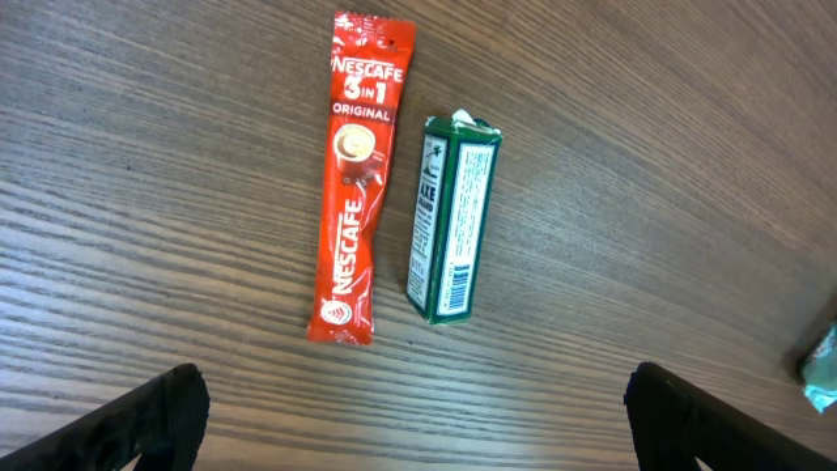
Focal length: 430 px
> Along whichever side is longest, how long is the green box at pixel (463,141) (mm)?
Physically, the green box at pixel (463,141) is about 100 mm in length.
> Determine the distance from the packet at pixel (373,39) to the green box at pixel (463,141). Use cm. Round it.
Measured in 3D, the distance from the packet at pixel (373,39) to the green box at pixel (463,141) is 6 cm.
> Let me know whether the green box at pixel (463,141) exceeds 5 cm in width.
No
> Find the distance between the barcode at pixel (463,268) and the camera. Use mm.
The camera is separated from the barcode at pixel (463,268) by 206 mm.
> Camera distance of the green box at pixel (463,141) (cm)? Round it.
In camera coordinates, the green box at pixel (463,141) has a depth of 18 cm.
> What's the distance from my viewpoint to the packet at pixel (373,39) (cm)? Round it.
The z-distance from the camera to the packet at pixel (373,39) is 18 cm.
